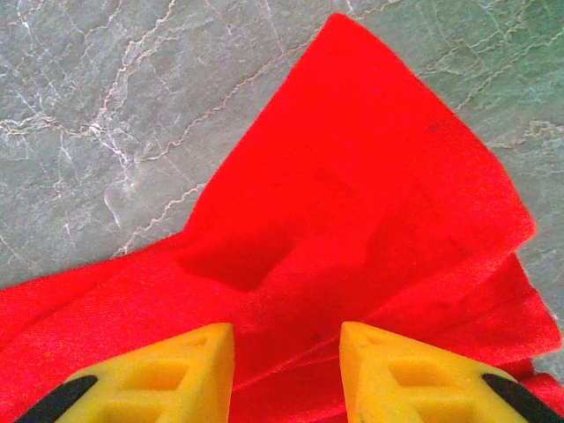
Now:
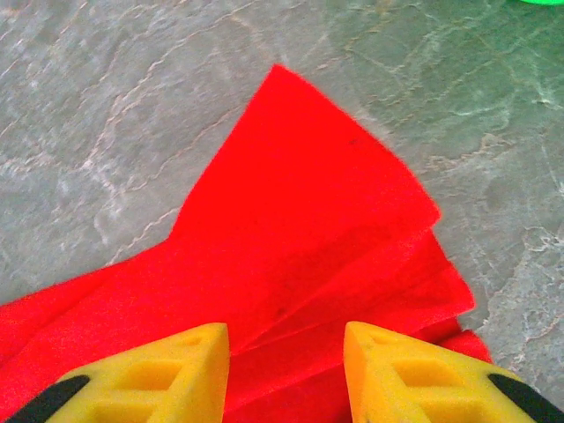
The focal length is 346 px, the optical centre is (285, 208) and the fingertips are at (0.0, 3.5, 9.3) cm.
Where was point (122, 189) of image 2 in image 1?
[137, 158]
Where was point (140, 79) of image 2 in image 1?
[158, 19]
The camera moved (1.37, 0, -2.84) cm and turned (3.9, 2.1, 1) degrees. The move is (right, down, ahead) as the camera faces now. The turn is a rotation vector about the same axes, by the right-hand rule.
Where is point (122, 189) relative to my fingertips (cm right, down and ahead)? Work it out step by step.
Same point in image 1: (137, 158)
Lens distortion: small
Without the rotation = (137, 158) rotated by (-3.9, -2.1, -1) degrees = (122, 184)
Parallax in y = 184 - 189 = -5 px, too small to triangulate
Depth ~ 14.5 cm
Right of the camera = (x - centre x) * depth / focal length = (122 - 285) * 14.5 / 346 = -6.8 cm
Down from the camera = (y - centre y) * depth / focal length = (189 - 208) * 14.5 / 346 = -0.8 cm
Offset = (right, down, depth) - fingertips = (-6.8, -0.8, 14.5) - (0.0, 3.5, 9.3) = (-6.8, -4.3, 5.2) cm
Is that point where the fingertips would close? no
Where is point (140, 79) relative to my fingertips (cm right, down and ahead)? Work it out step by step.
Same point in image 1: (158, 19)
Lens distortion: small
Without the rotation = (158, 19) rotated by (-3.9, -2.1, -1) degrees = (145, 48)
Parallax in y = 48 - 79 = -31 px
Pixels from centre = 48 - 208 = -160 px
Depth = (focal length * move down - pixels from centre * move ahead) / parallax = (346 * 0 - (-160) * (-2.84)) / (-31) = (0 - 454.4) / (-31) = -454.4 / (-31) = 14.7 cm
Right of the camera = (x - centre x) * depth / focal length = (140 - 285) * 14.7 / 346 = -6.2 cm
Down from the camera = (y - centre y) * depth / focal length = (79 - 208) * 14.7 / 346 = -5.5 cm
Offset = (right, down, depth) - fingertips = (-6.2, -5.5, 14.7) - (0.0, 3.5, 9.3) = (-6.2, -9.0, 5.4) cm
Is that point where the fingertips would close? no
